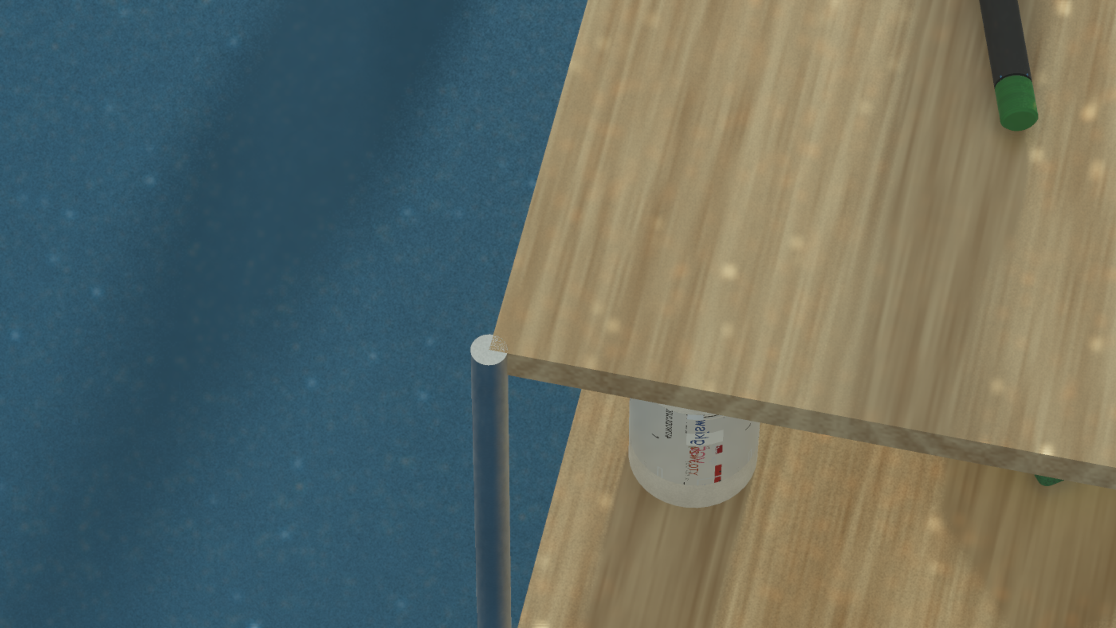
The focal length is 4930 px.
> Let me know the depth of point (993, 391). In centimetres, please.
Approx. 153cm
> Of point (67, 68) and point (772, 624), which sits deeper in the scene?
Point (67, 68)
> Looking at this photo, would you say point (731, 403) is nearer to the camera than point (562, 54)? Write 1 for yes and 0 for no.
1
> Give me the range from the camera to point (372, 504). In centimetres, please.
Approx. 205cm
